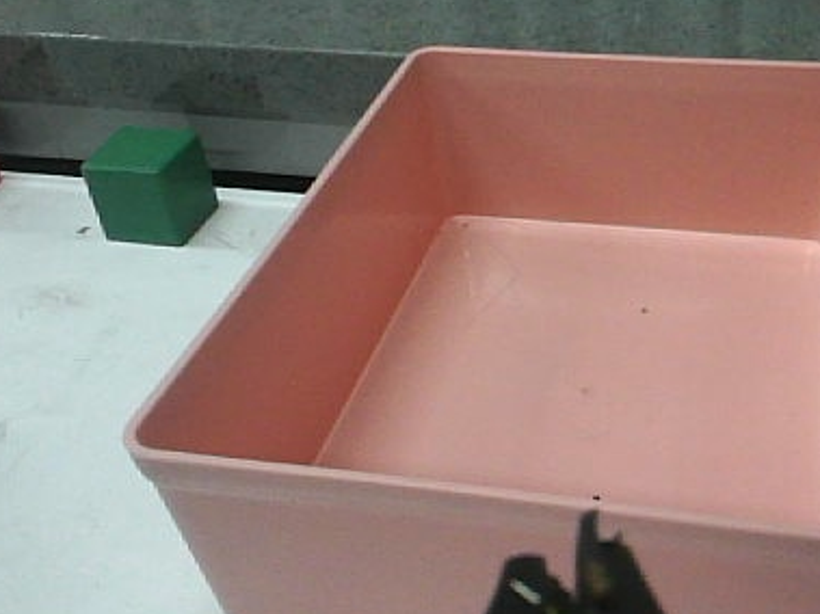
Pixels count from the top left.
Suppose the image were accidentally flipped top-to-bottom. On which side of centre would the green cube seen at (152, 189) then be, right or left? Left
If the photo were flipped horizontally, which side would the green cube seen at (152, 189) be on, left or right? Right
